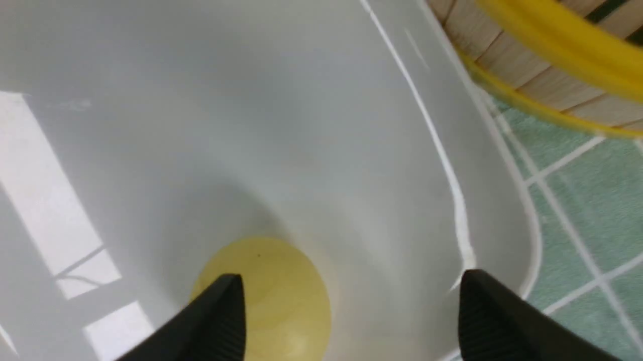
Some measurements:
> distance from camera to pixel (189,106)? Answer in a sentence.
The z-distance from the camera to pixel (189,106) is 19.4 cm.
> How much distance separates the camera from pixel (524,289)? Answer in a sentence.
The distance between the lens and pixel (524,289) is 16.1 cm.
> Verify: pixel (347,249) has smaller depth from the camera than pixel (275,273).
Nope
